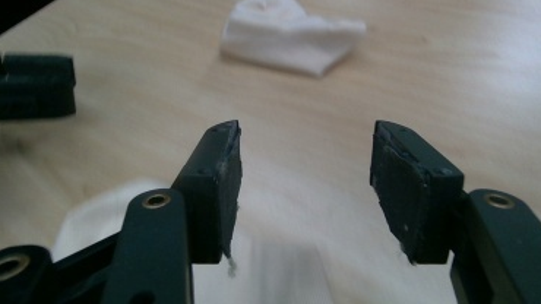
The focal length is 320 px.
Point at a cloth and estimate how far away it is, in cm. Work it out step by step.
Location: (278, 37)
Edge pixels: (230, 14), (347, 53)
Apparent span = √((347 - 230)² + (53 - 14)²) = 123 px
Physical span ≈ 9.5 cm
Distance = focal length · physical span / apparent span = 320 · 9.5 / 123 = 24.7 cm
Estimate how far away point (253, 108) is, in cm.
23.3
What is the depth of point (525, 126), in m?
0.19
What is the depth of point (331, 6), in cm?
29.6
